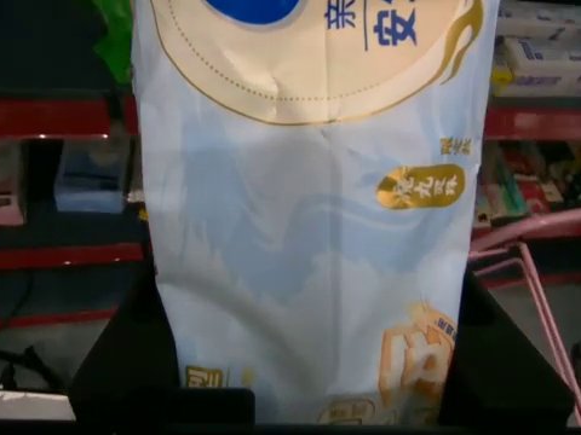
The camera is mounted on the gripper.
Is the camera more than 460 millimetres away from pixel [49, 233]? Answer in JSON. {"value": true}
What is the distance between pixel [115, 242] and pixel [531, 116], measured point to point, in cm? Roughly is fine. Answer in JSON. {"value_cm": 66}
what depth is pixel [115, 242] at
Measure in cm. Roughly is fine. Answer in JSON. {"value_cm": 71}
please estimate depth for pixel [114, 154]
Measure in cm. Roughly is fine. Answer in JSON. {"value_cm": 72}
